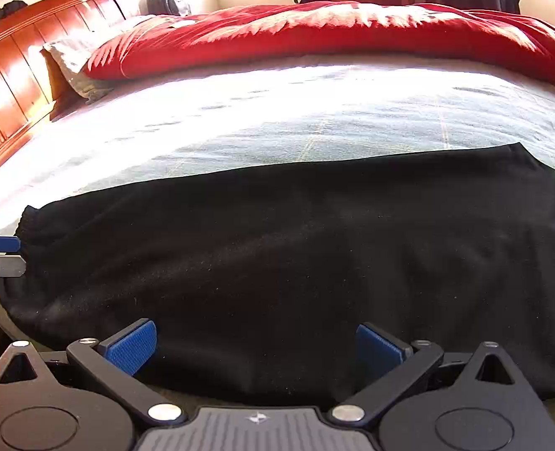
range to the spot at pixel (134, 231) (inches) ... 11.6
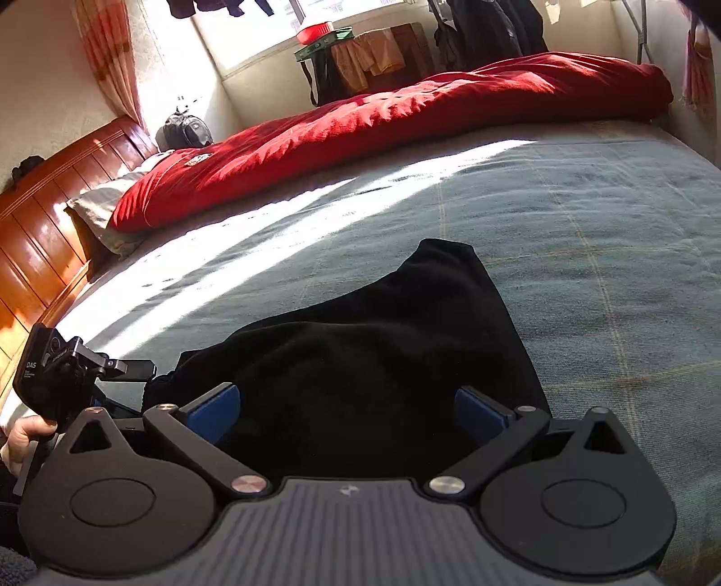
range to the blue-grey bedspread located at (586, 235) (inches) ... 11.5
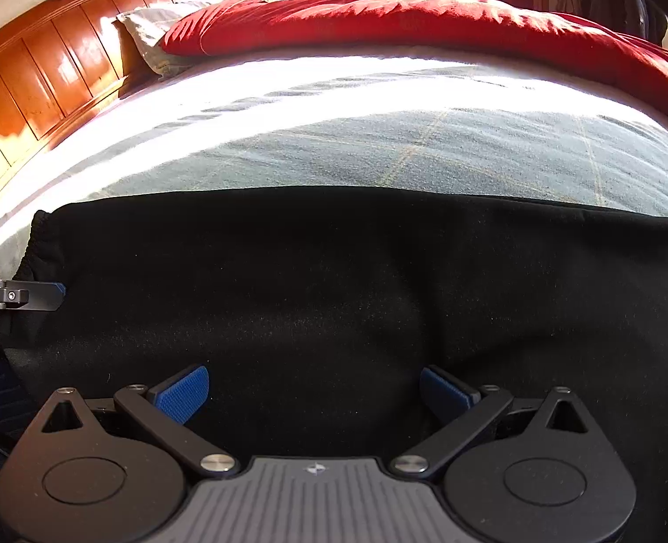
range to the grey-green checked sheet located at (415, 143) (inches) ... 10.3
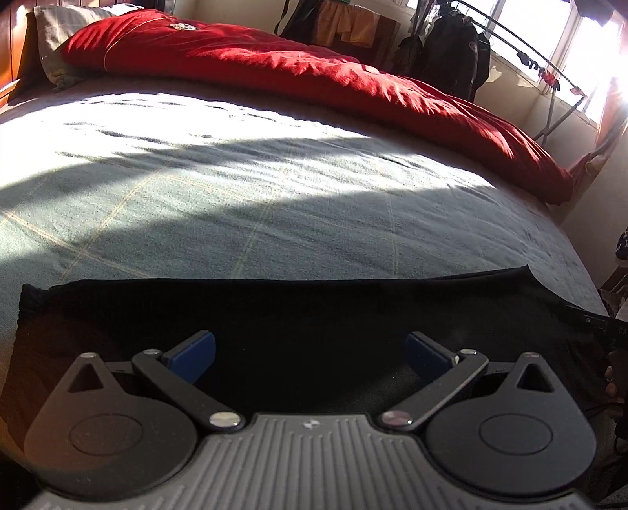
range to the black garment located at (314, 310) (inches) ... 9.8
